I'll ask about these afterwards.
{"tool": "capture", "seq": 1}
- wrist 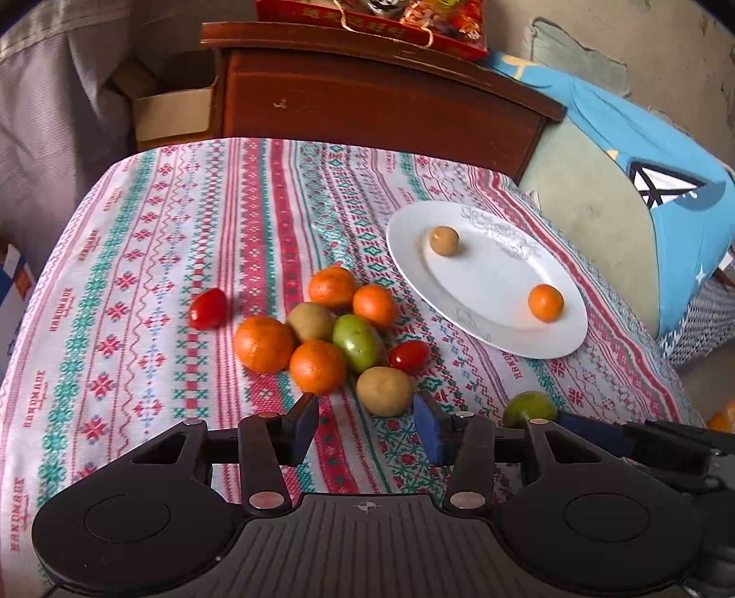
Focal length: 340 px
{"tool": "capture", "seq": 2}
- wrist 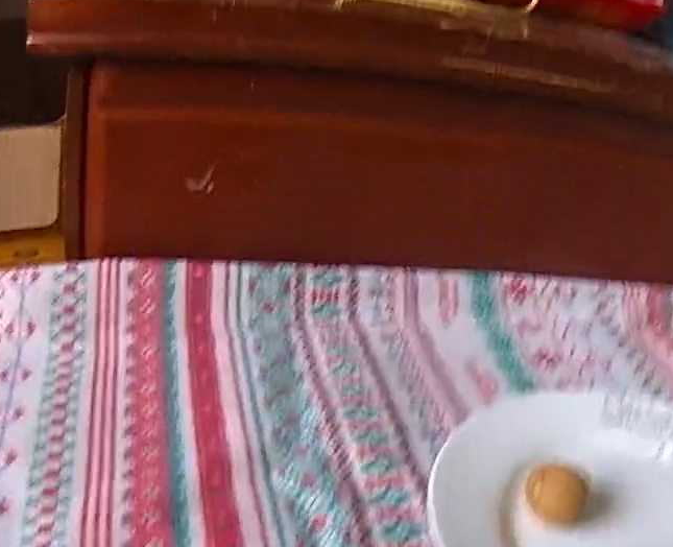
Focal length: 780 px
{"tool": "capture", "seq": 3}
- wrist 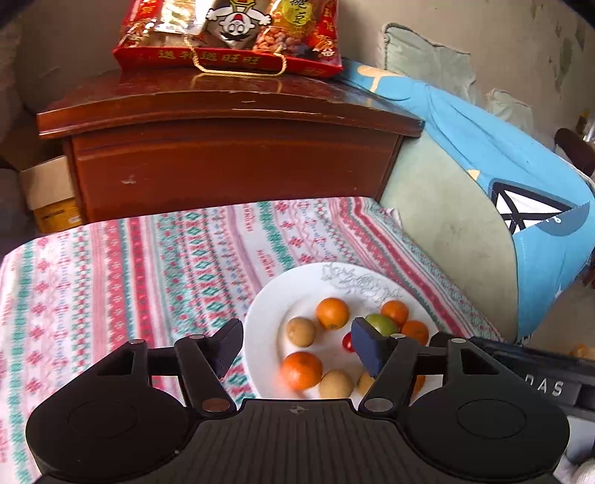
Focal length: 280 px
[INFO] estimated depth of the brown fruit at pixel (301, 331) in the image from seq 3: 22.8 cm.
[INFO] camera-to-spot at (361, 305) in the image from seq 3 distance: 29.2 cm.
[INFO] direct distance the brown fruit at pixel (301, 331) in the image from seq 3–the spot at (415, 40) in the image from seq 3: 70.8 cm.
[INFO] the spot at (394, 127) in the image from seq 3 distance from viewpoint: 34.5 cm.
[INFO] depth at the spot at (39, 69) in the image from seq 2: 75.4 cm.
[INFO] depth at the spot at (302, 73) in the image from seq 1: 30.3 cm.
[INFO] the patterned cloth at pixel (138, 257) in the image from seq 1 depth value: 21.6 cm.
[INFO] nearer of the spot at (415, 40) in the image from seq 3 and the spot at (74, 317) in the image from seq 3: The spot at (74, 317) in the image from seq 3.
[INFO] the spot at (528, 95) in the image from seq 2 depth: 41.8 cm.
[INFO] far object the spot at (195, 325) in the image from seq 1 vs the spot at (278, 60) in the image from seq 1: The spot at (278, 60) in the image from seq 1.
